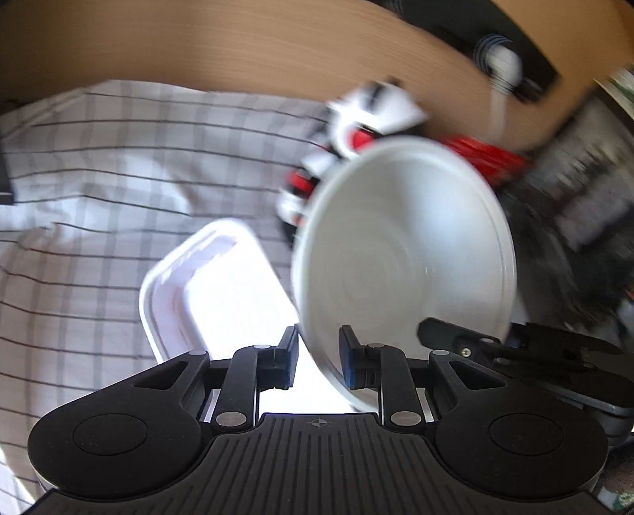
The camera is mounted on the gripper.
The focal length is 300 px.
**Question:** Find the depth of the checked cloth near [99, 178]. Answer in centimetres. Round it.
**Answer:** roughly 27 cm

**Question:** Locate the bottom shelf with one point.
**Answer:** The camera can't see the bottom shelf from here.

